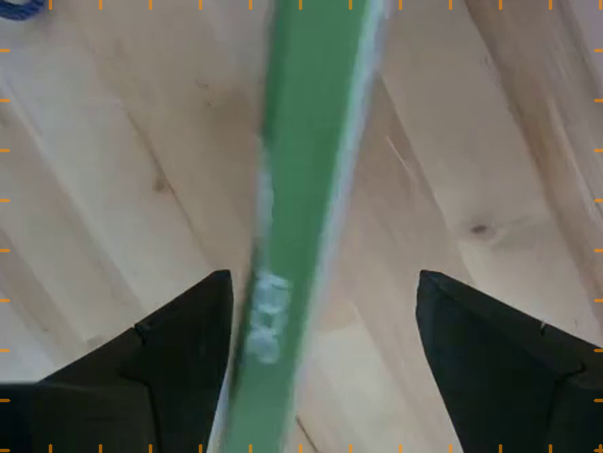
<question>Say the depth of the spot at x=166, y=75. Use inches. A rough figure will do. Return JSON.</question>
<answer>{"result_in": 6}</answer>
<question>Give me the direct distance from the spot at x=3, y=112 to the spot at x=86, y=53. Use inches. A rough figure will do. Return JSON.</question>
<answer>{"result_in": 2}</answer>
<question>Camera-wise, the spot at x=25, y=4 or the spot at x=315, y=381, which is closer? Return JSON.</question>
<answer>{"result": "spot at x=25, y=4"}</answer>
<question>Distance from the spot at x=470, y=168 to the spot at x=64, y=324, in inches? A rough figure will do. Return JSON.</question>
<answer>{"result_in": 8}</answer>
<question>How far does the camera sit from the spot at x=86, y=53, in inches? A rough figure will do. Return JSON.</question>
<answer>{"result_in": 6}</answer>
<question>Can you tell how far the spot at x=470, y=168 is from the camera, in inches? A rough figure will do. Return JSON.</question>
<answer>{"result_in": 6}</answer>
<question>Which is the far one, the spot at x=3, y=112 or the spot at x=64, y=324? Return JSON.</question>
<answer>{"result": "spot at x=64, y=324"}</answer>
